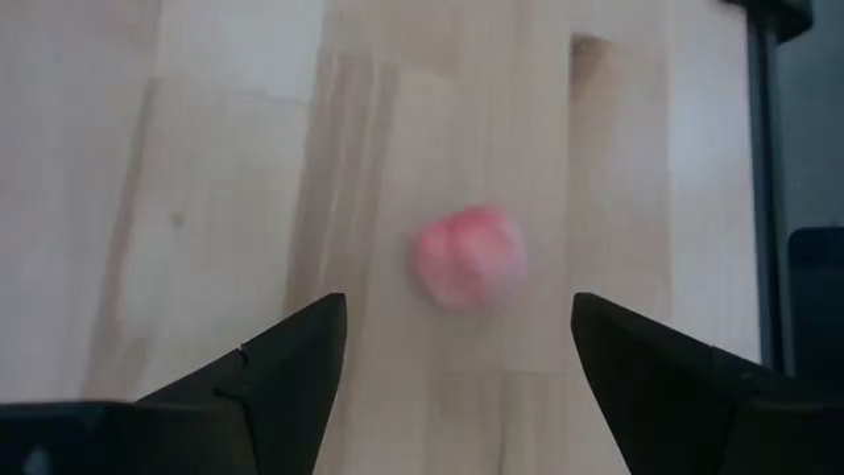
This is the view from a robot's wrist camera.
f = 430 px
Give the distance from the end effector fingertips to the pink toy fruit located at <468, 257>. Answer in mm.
19 millimetres
